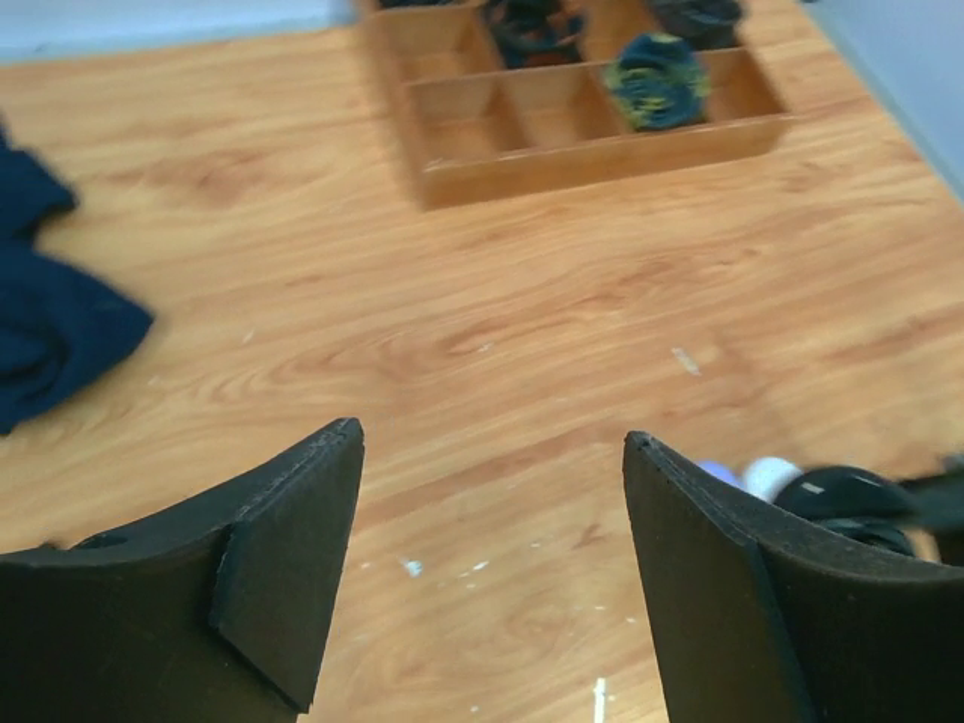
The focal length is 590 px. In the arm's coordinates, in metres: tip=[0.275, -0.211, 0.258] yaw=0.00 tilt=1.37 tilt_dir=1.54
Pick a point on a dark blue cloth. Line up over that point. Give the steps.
Dark blue cloth: pixel (68, 327)
Spot straight below the gripper: (430, 580)
Offset right in the picture: about -0.220 m
Offset up in the picture: about 0.116 m
Picture right, in the arm's axes = (cos(yaw), sin(yaw)) = (cos(0.00), sin(0.00)) = (1.000, 0.000)
Picture up, in the arm's axes = (-sin(yaw), cos(yaw)) = (0.000, 1.000)
Move = offset right * picture right + offset up * picture up = -0.220 * (1.000, 0.000) + 0.116 * (0.000, 1.000) = (-0.220, 0.116) m
Goal = tip + move = (0.275, -0.211) + (-0.220, 0.116) = (0.055, -0.095) m
Length of the move = sqrt((-0.220)^2 + 0.116^2) = 0.249 m
Lined up before moving (within 0.02 m)? 0.249 >= 0.02, so no
